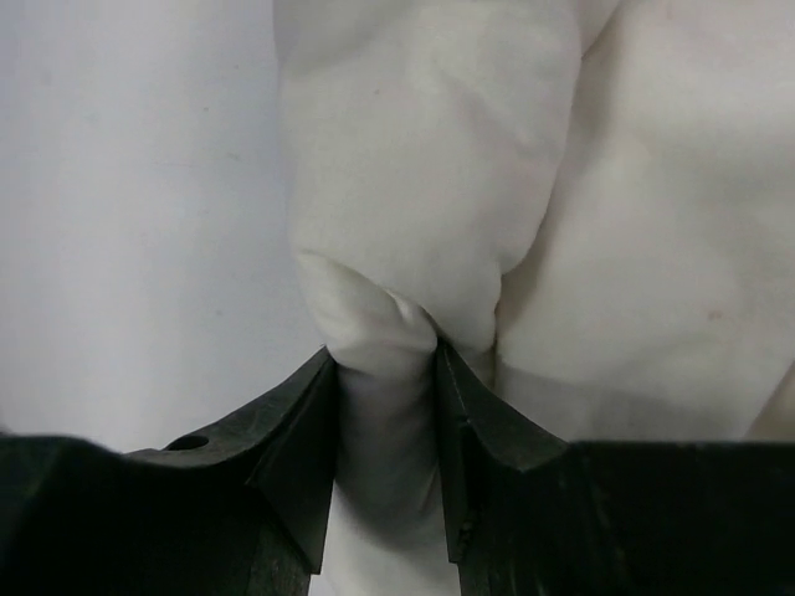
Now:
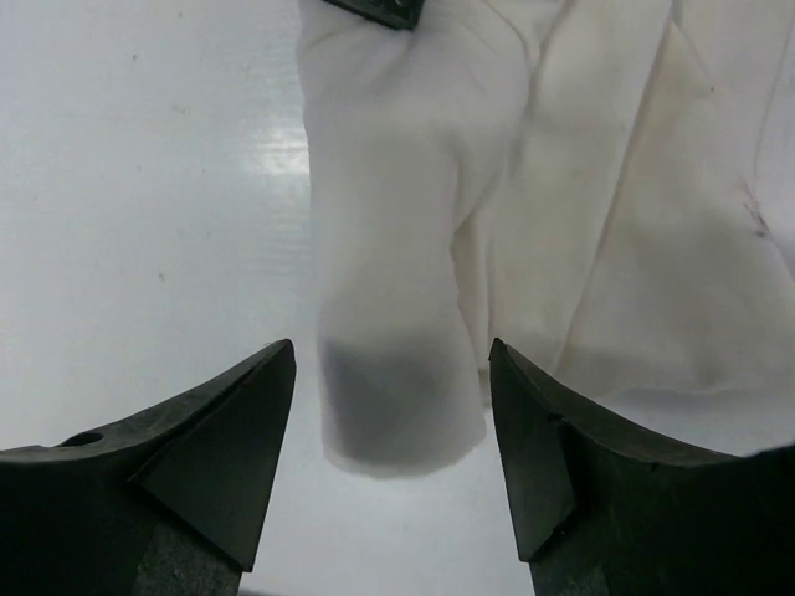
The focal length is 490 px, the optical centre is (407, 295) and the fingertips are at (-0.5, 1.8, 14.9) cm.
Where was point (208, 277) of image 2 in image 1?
[252, 315]
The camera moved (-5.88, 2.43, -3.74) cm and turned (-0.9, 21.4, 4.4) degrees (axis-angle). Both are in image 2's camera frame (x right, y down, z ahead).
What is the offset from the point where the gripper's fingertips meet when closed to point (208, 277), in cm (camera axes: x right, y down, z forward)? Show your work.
In image 1: (252, 315)
Lens distortion: small
Without the rotation = (252, 315) rotated by (0.9, -21.4, -4.4) degrees = (14, 333)
Disparity in x = 14 − 208 = -194 px
Pixels from centre = 14 − 407 = -393 px
Depth = (focal length × move right − pixels from centre × move ahead) ÷ disparity = (490 × (-5.88) − (-393) × (-3.74)) ÷ (-194) = (-2881.2 − 1469.82) ÷ (-194) = -4351.02 ÷ (-194) = 22.4 cm
Right of the camera = (x − centre x) × depth ÷ focal length = (208 − 407) × 22.4 ÷ 490 = -9.1 cm
Down from the camera = (y − centre y) × depth ÷ focal length = (277 − 295) × 22.4 ÷ 490 = -0.8 cm
From the fingertips = (right, down, depth) − fingertips = (-9.1, -0.8, 22.4) − (-0.5, 1.8, 14.9) = (-8.6, -2.6, 7.5) cm
Between the fingers? no
